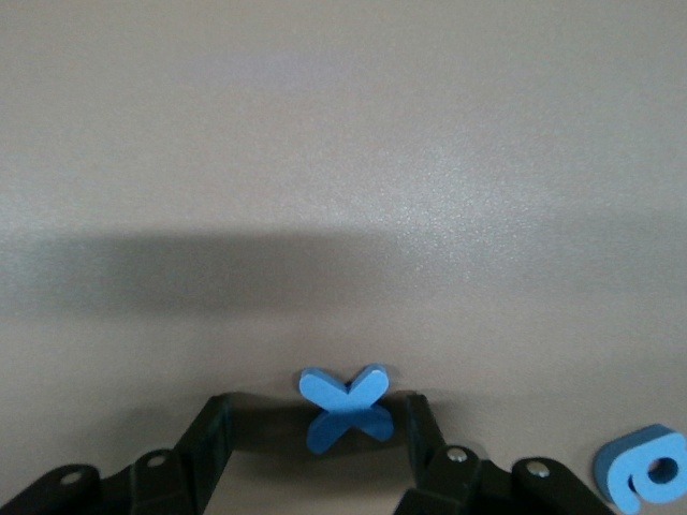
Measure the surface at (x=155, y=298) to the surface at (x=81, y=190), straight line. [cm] Close to 4.6cm.
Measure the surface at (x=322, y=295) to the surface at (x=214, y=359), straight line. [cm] Close to 4.5cm.
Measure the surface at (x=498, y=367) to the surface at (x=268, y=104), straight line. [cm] Close to 12.7cm.
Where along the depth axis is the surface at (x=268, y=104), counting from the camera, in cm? I'd estimate 14.6cm.
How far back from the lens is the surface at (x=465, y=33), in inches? That's 5.8in.
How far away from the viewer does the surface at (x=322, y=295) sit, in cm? Somewhere near 15.0cm.
